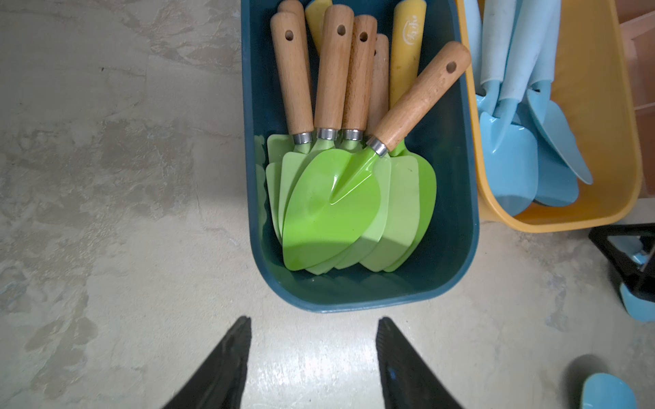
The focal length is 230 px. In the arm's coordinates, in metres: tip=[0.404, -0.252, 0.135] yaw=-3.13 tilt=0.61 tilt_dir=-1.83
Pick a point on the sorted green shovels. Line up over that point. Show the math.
Sorted green shovels: pixel (333, 208)
Going straight down, the gripper lands at: (303, 294)
Gap right in the image ≈ 0.028 m
Gap up in the image ≈ 0.053 m
Image right, in the arm's axes = (cos(yaw), sin(yaw)) = (cos(-3.13), sin(-3.13)) = (-1.000, -0.012)
Image up, in the arm's axes = (-sin(yaw), cos(yaw)) = (0.012, -1.000)
Move = gap right * image right + gap up * image up = 0.028 * (-1.000, -0.012) + 0.053 * (0.012, -1.000) = (-0.027, -0.053) m
Goal = tip + move = (0.404, -0.252) + (-0.027, -0.053) = (0.377, -0.305) m
Distance to move = sqrt((-0.027)^2 + (-0.053)^2) = 0.059 m
Lined up already (within 0.02 m)? 0.059 >= 0.02, so no
